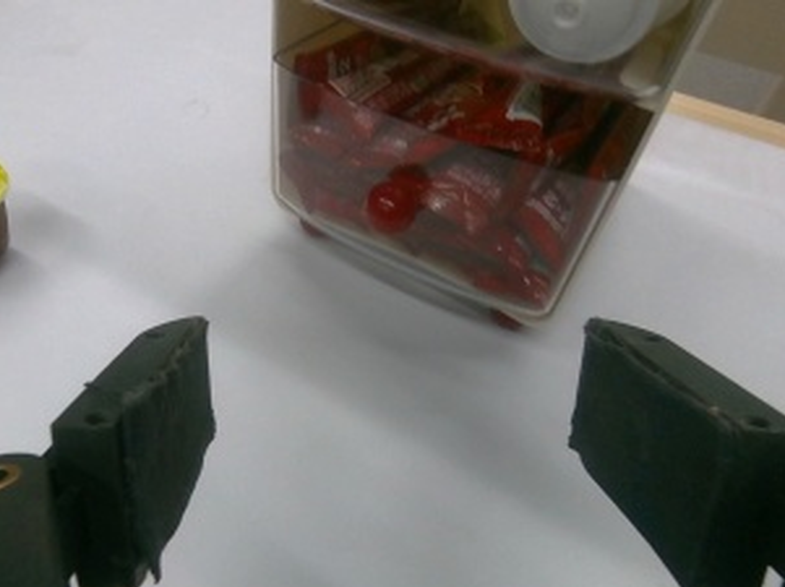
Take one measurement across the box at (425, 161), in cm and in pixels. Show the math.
True span ≈ 12.6 cm
Edge pixels: (275, 161), (635, 161)
Span in the image = 635 − 275 = 360 px
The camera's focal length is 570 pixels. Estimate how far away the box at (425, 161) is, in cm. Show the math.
Distance from the camera = focal length × true span / span in the image = 570 × 12.6 / 360 = 19.9 cm
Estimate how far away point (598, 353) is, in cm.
9.2
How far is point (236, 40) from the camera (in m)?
0.391
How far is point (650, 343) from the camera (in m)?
0.088
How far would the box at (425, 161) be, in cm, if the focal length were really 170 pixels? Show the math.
Distance from the camera = focal length × true span / span in the image = 170 × 12.6 / 360 = 6.0 cm
